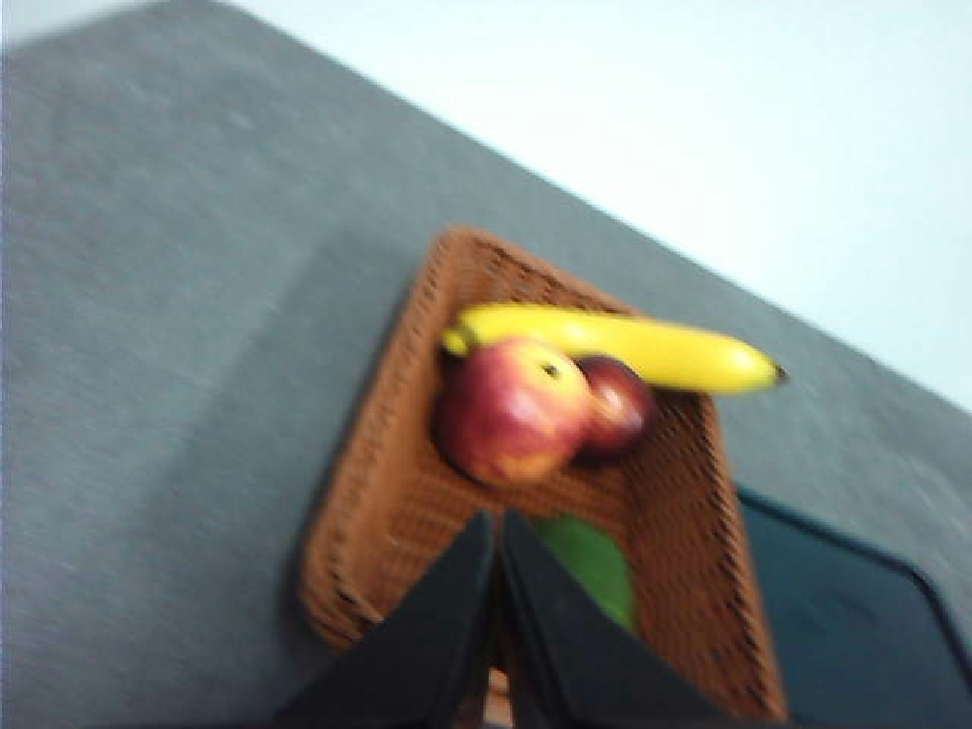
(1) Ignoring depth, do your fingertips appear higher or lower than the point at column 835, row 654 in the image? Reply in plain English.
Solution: The fingertips are higher in the image.
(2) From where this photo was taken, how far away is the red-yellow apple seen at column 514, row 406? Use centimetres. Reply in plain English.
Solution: Roughly 31.3 centimeters.
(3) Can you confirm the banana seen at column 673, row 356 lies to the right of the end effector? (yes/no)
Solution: Yes
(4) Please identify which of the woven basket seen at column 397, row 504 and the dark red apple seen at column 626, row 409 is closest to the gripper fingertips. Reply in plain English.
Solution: The nearer one: the woven basket.
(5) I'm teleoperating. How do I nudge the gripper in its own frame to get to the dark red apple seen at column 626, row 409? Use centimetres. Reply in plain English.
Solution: Go 6.8 centimeters right, 8.0 centimeters down and 23.1 centimeters forward.
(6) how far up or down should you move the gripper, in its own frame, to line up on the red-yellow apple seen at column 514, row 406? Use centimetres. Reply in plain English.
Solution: Go 5.6 centimeters down.
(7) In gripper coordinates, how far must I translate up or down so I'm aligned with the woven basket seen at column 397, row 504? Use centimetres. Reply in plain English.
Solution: For the arm to point straight at the woven basket seen at column 397, row 504, its up/down shift in the gripper frame is 9.9 centimeters down.
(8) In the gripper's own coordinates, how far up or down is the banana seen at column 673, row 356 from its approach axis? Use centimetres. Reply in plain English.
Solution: For the arm to point straight at the banana seen at column 673, row 356, its up/down shift in the end effector's frame is 6.5 centimeters down.
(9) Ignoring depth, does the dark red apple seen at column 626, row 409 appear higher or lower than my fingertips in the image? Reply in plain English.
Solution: In the image, the dark red apple seen at column 626, row 409 appears higher than the fingertips.
